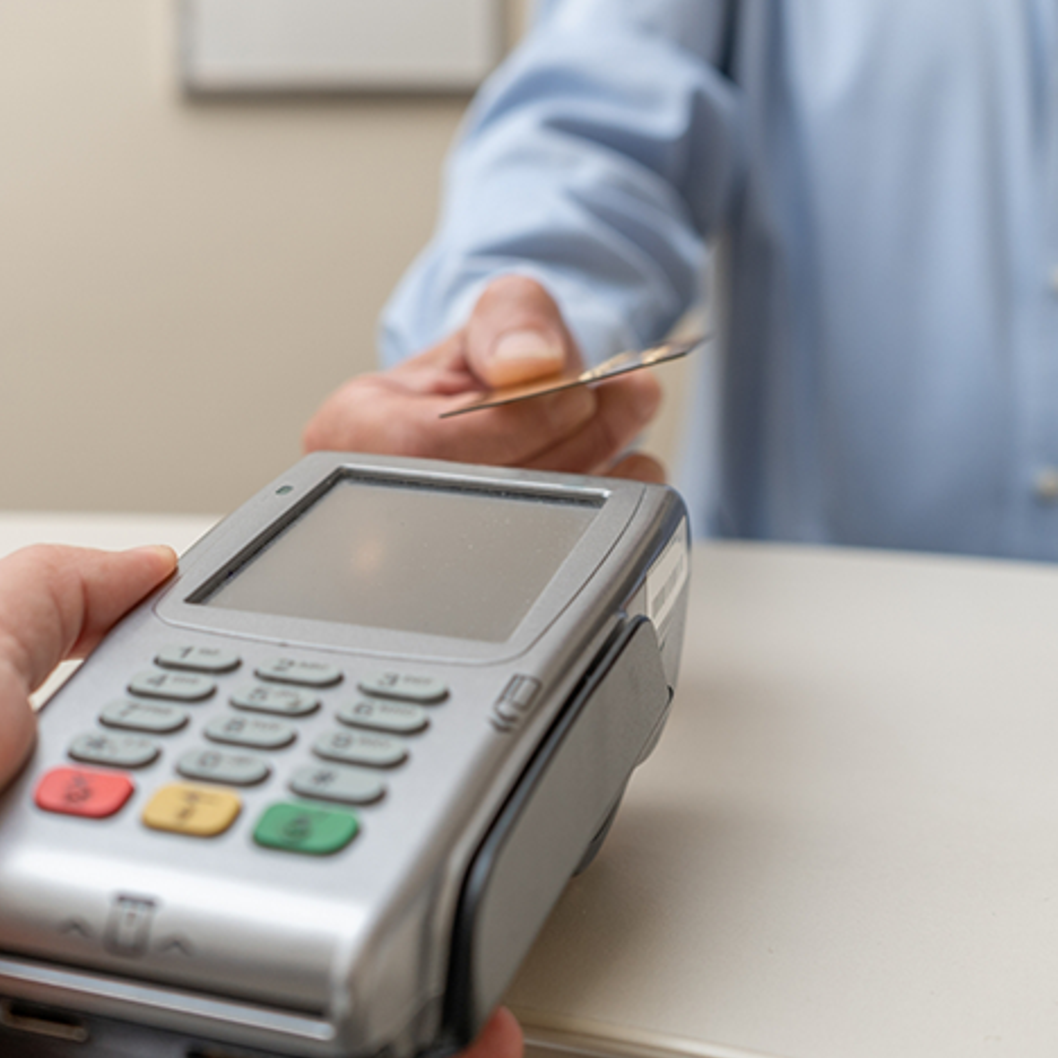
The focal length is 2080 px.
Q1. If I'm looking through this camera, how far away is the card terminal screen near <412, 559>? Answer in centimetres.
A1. Its depth is about 37.8 centimetres.

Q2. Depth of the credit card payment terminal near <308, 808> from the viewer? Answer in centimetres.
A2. About 30.4 centimetres.

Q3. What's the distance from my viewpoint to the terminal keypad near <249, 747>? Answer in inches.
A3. It's roughly 12.6 inches from the lens.

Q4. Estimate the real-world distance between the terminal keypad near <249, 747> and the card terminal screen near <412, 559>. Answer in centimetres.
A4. Close to 6.8 centimetres.

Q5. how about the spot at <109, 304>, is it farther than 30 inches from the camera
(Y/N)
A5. N

